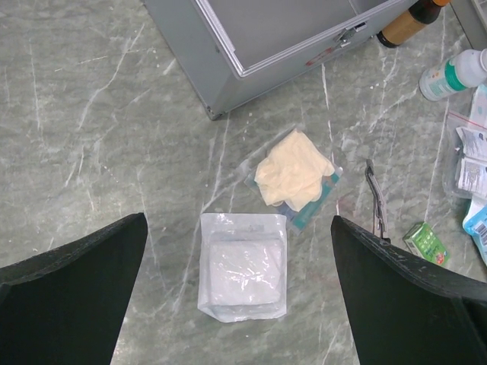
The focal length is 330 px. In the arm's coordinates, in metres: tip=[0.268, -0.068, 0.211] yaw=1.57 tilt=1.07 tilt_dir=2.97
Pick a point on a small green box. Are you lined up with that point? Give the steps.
Small green box: at (423, 242)
Going straight down, the gripper lands at: (184, 230)
Error right in the picture ≈ 0.288 m
Error up in the picture ≈ -0.011 m
Picture right, in the arm's axes = (cos(yaw), sin(yaw)) = (cos(1.57), sin(1.57)) = (0.001, 1.000)
Picture up, in the arm's axes = (-sin(yaw), cos(yaw)) = (-1.000, 0.001)
Move = error right × picture right + error up × picture up = 0.288 × (0.001, 1.000) + (-0.011) × (-1.000, 0.001) = (0.011, 0.288) m
Target = tip + move = (0.268, -0.068) + (0.011, 0.288) = (0.279, 0.220) m
Length of the move = √(0.011² + 0.288²) = 0.288 m
Lined up (within 0.02 m)? 0.288 ≥ 0.02, so no
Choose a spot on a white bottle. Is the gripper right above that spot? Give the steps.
White bottle: at (461, 74)
Going straight down, the gripper lands at: (184, 230)
Error right in the picture ≈ 0.314 m
Error up in the picture ≈ 0.192 m
Picture right, in the arm's axes = (cos(yaw), sin(yaw)) = (cos(1.57), sin(1.57)) = (0.001, 1.000)
Picture up, in the arm's axes = (-sin(yaw), cos(yaw)) = (-1.000, 0.001)
Move = error right × picture right + error up × picture up = 0.314 × (0.001, 1.000) + 0.192 × (-1.000, 0.001) = (-0.192, 0.314) m
Target = tip + move = (0.268, -0.068) + (-0.192, 0.314) = (0.076, 0.246) m
Length of the move = √((-0.192)² + 0.314²) = 0.368 m
Lined up (within 0.02 m)? 0.368 ≥ 0.02, so no
